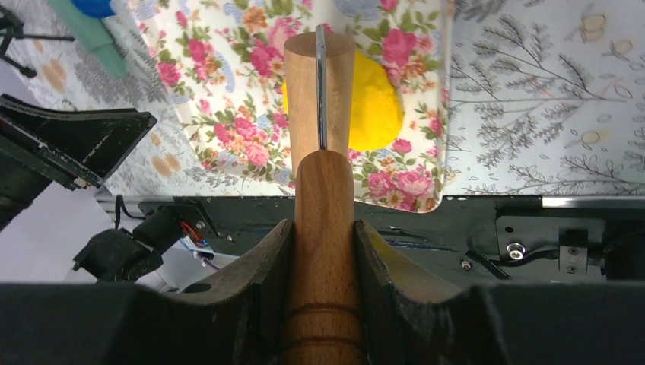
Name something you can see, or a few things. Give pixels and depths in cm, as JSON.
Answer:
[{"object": "rolling pin", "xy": [300, 91], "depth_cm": 18.3}, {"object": "dough", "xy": [378, 106], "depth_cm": 25.0}]

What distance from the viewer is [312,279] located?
111 millimetres

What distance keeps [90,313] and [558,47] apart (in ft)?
0.790

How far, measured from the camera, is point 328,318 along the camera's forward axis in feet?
0.332

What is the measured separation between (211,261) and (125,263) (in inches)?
6.61

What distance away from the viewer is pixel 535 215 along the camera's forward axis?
0.247 metres

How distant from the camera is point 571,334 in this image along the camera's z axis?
0.100 ft

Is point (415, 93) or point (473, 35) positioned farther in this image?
point (415, 93)

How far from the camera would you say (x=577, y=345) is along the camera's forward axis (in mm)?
30

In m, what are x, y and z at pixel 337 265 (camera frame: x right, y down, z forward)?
(0.004, 0.028, 0.115)

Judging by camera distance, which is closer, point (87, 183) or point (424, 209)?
point (424, 209)

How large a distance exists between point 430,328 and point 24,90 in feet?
2.734

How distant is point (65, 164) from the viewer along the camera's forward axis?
27.7 centimetres

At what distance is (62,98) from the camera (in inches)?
20.89

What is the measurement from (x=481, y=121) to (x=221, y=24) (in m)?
0.232

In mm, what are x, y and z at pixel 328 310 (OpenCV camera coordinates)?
(1, 39, 103)

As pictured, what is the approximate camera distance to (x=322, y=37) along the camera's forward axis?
16.8 centimetres

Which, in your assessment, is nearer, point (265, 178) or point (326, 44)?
point (326, 44)
